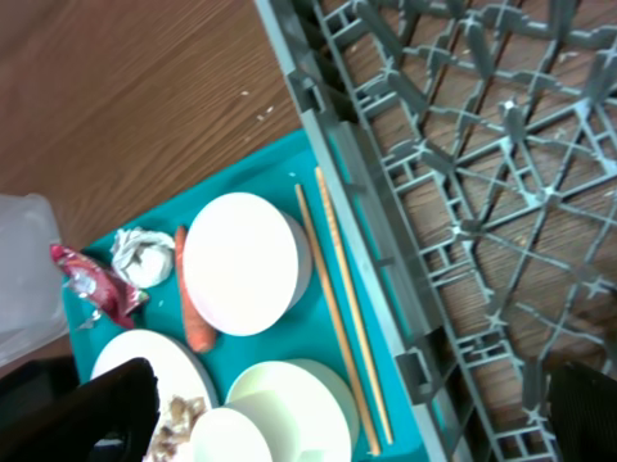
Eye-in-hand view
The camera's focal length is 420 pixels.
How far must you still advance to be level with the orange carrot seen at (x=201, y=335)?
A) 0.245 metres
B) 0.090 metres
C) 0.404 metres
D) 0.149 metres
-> A) 0.245 metres
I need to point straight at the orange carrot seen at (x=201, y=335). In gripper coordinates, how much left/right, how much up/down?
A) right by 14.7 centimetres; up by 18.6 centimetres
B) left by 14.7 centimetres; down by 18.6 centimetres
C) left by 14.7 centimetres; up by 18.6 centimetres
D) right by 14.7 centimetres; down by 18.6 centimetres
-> B) left by 14.7 centimetres; down by 18.6 centimetres
